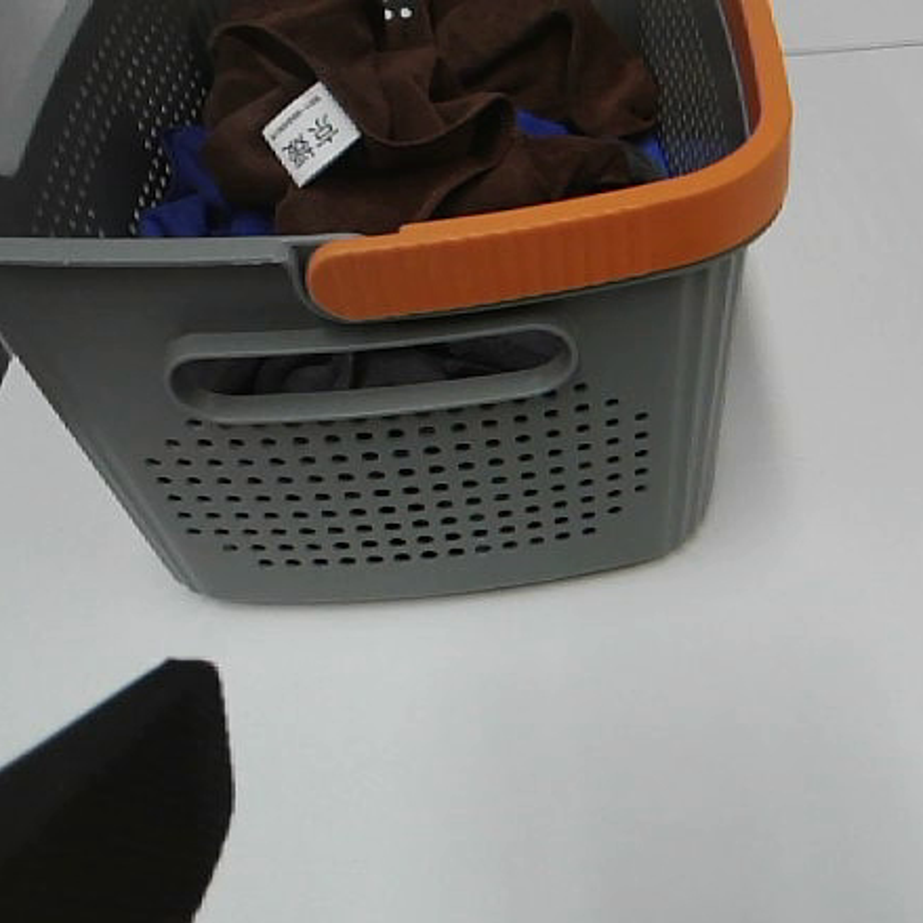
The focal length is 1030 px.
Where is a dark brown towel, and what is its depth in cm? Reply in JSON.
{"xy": [436, 108], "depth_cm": 43.3}
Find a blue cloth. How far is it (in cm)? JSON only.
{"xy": [194, 183], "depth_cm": 48.2}
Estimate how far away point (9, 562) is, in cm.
44.8
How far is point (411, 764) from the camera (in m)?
0.383
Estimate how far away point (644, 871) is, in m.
0.355
